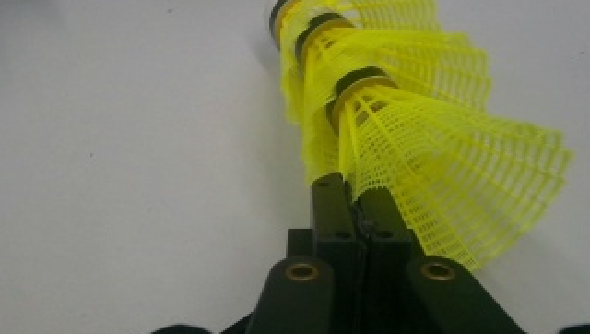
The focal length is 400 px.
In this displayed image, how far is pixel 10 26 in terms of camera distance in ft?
0.696

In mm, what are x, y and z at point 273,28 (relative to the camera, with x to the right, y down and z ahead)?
(-9, -62, 182)

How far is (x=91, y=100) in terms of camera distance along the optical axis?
179mm

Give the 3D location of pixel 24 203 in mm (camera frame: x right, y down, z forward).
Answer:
(-98, 13, 148)

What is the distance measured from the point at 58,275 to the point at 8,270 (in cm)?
1.7

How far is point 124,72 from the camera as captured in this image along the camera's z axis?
189 mm

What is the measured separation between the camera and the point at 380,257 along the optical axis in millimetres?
74

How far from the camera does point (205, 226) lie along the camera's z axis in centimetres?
14.0

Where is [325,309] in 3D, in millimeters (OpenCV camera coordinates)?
(5, 22, 60)

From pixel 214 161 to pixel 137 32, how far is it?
9.6 cm

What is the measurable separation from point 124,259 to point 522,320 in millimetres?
128

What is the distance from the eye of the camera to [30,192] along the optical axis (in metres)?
0.151

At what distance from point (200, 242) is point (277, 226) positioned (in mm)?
27

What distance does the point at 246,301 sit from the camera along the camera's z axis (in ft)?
0.407

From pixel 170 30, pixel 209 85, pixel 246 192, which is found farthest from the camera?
pixel 170 30

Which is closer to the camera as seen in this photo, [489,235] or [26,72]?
[489,235]

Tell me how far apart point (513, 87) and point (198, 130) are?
140 millimetres

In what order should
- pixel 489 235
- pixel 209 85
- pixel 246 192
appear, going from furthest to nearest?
pixel 209 85, pixel 246 192, pixel 489 235

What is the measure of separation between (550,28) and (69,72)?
23.7 cm

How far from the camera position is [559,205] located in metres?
0.138

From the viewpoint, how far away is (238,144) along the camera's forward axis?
16.2cm

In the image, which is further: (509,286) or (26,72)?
(26,72)
